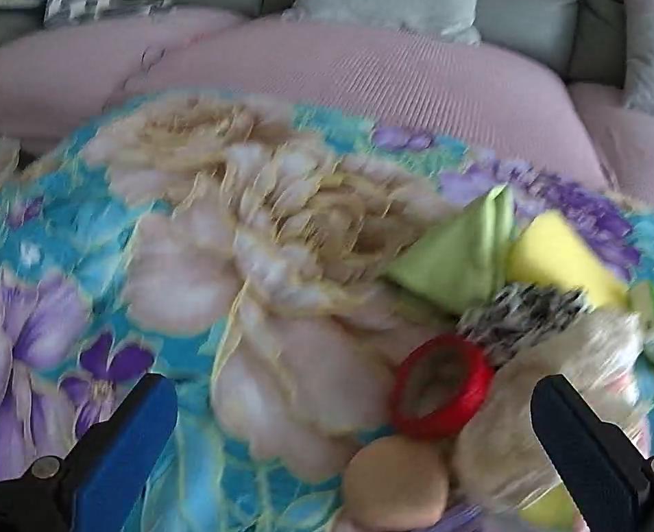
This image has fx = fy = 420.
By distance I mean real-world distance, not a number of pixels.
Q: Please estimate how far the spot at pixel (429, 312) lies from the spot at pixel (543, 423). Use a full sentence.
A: The straight-line distance between the spot at pixel (429, 312) and the spot at pixel (543, 423) is 16.3 centimeters.
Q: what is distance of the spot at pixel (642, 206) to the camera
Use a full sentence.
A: Along the camera's viewing axis, the spot at pixel (642, 206) is 37.1 centimeters out.
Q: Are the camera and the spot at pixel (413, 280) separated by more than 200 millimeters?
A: yes
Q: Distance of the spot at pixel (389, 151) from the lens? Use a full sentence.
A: The distance from the camera to the spot at pixel (389, 151) is 39.3 centimeters.
